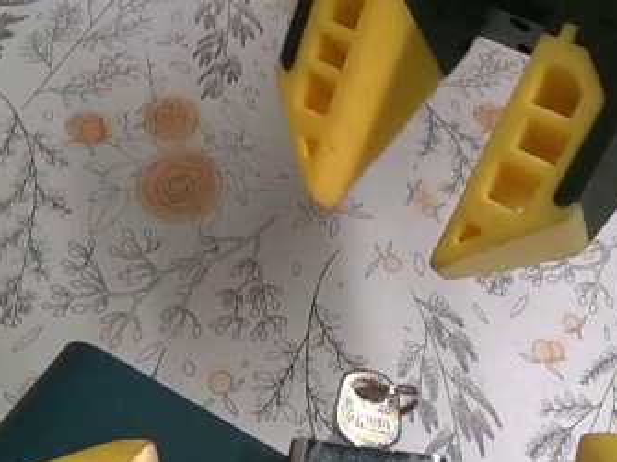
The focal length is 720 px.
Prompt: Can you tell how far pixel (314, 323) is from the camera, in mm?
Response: 299

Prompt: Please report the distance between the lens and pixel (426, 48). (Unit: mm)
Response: 207

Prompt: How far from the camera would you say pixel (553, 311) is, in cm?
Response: 30.7

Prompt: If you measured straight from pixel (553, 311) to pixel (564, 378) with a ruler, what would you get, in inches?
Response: 1.2

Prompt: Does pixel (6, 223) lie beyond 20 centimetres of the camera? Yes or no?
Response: Yes

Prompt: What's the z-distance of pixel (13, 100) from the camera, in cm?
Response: 35.5

